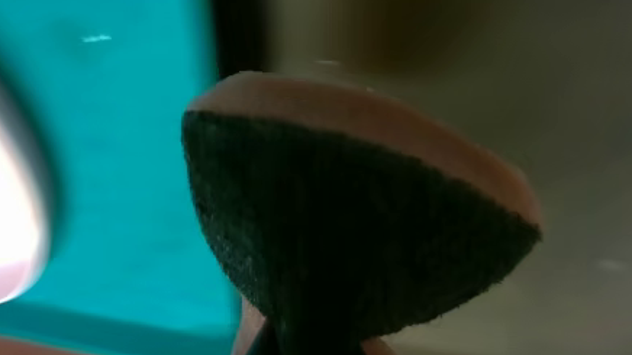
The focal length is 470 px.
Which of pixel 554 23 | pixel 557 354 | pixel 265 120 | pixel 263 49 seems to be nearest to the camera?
pixel 265 120

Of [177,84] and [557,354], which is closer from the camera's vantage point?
[177,84]

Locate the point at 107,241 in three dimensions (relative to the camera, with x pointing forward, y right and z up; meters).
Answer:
(0.227, -0.101, -0.031)

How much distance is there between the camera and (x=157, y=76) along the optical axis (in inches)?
6.60

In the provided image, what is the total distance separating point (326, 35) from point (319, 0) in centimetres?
1.1

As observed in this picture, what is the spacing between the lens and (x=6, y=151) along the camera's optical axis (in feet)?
0.638

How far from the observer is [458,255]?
0.074 meters

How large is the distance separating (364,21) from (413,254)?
0.095 m

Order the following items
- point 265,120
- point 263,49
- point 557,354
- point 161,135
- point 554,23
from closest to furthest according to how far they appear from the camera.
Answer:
point 265,120, point 554,23, point 263,49, point 161,135, point 557,354

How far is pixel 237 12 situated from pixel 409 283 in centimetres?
11.1

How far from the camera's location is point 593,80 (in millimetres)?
143

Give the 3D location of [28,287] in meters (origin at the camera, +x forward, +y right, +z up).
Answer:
(0.261, -0.162, -0.062)

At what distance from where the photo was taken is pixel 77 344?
263mm

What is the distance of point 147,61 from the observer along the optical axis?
0.541 feet

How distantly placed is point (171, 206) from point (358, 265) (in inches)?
5.85

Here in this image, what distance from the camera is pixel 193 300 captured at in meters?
0.237

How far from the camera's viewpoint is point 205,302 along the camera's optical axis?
0.236m

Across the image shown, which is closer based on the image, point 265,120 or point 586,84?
point 265,120

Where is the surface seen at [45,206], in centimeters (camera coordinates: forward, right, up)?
(21.3, -12.5, -1.3)

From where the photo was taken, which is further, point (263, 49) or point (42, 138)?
point (42, 138)

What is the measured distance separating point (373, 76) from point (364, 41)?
0.012 m

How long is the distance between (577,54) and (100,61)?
0.159m

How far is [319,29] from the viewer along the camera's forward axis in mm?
149
